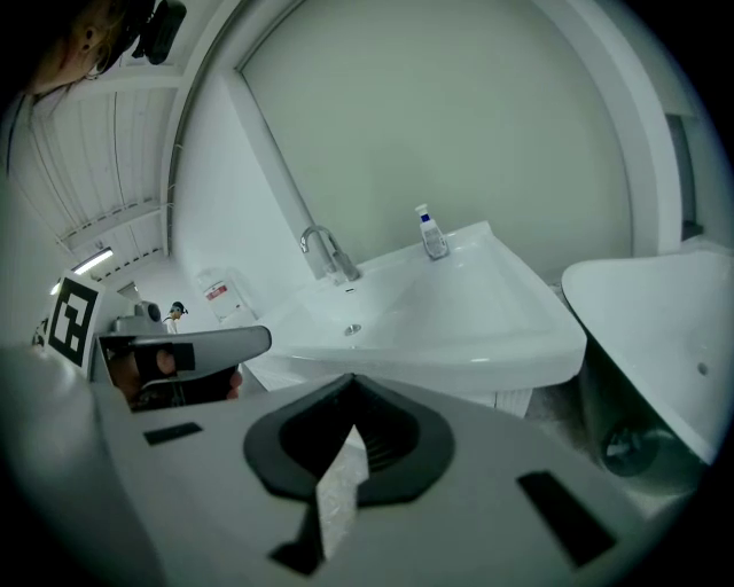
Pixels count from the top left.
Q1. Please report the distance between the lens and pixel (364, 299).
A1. 58.5 centimeters

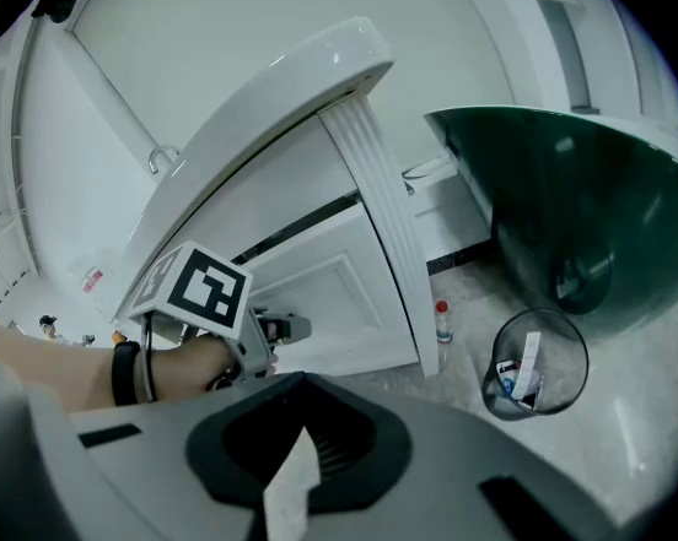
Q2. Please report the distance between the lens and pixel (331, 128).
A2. 15.4 centimeters

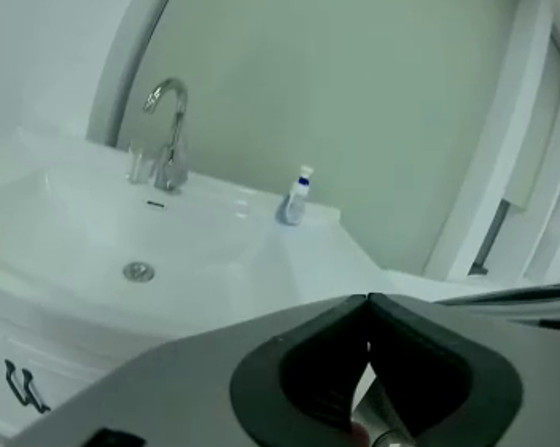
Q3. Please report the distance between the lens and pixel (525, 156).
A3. 104.8 centimeters

